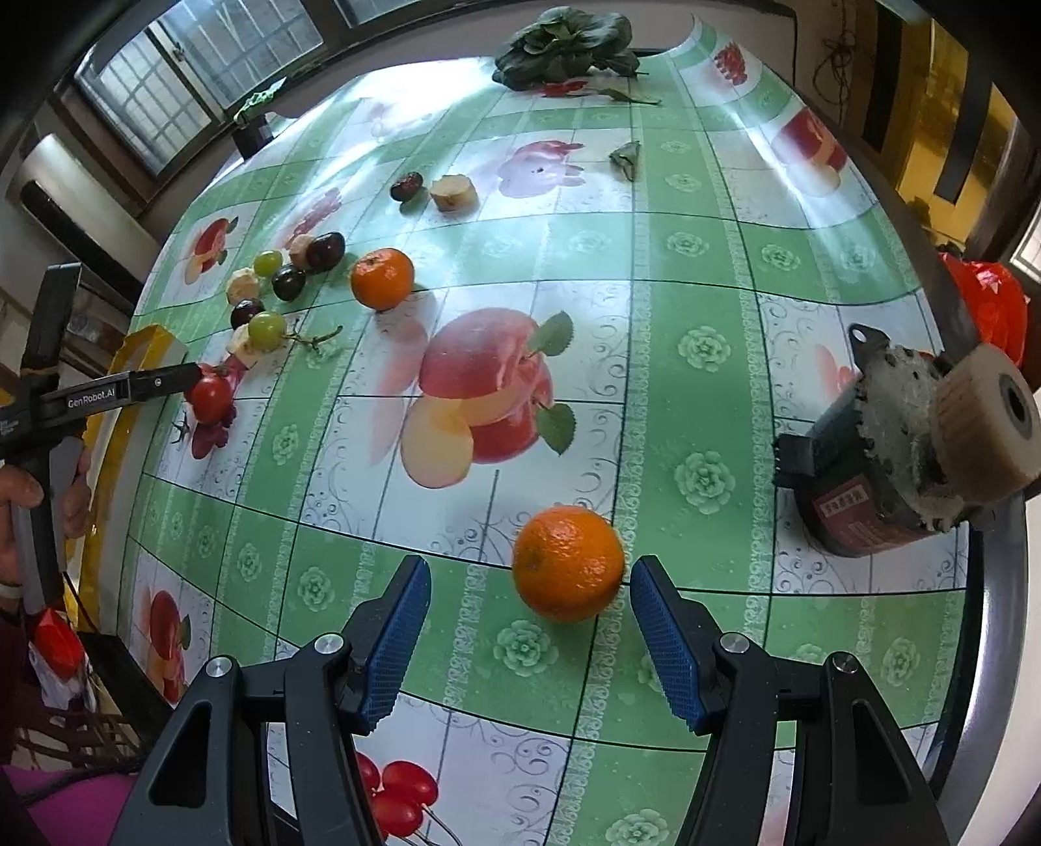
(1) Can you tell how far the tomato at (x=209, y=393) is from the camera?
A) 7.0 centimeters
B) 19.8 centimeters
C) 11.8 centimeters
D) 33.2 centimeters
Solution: B) 19.8 centimeters
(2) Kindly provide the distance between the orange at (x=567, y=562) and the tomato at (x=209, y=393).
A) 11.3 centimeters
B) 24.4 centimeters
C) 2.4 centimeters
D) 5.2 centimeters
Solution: B) 24.4 centimeters
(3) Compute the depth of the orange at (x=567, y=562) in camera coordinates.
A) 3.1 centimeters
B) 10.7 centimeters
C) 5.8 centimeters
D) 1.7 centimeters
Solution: B) 10.7 centimeters
